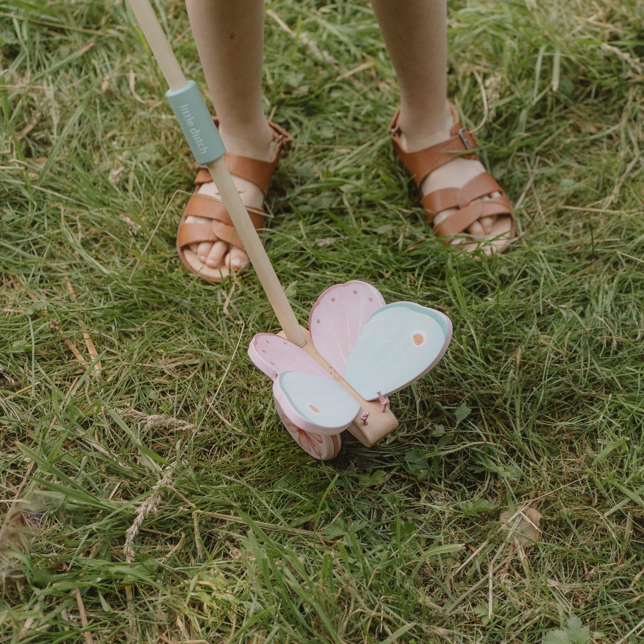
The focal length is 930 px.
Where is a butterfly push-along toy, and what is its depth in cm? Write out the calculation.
Pixel: (350, 366)
Edge pixels: (281, 414), (433, 310)
Apparent size = √((433 − 281)² + (414 − 310)²) = 184 px
Actual size ≈ 16.6 cm
Distance from the camera = focal length × actual size / apparent size = 930 × 16.6 / 184 = 83.9 cm
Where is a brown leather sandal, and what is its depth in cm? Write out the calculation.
Pixel: (219, 209)
Edge pixels: (185, 266), (279, 127)
Apparent size = √((279 − 185)² + (266 − 127)²) = 168 px
Actual size ≈ 18.6 cm
Distance from the camera = focal length × actual size / apparent size = 930 × 18.6 / 168 = 103.0 cm
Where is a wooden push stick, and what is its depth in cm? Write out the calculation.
Pixel: (256, 252)
Edge pixels: (213, 161), (299, 345)
Apparent size = √((299 − 213)² + (345 − 161)²) = 203 px
Actual size ≈ 18.0 cm
Distance from the camera = focal length × actual size / apparent size = 930 × 18.0 / 203 = 82.5 cm
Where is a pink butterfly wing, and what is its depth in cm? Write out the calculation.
Pixel: (342, 319)
Edge pixels: (323, 357), (362, 281)
Apparent size = √((362 − 323)² + (357 − 281)²) = 85 px
Actual size ≈ 8.0 cm
Distance from the camera = focal length × actual size / apparent size = 930 × 8.0 / 85 = 87.5 cm
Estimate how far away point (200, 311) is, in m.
0.99
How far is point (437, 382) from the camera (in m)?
0.93
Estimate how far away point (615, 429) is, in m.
0.90
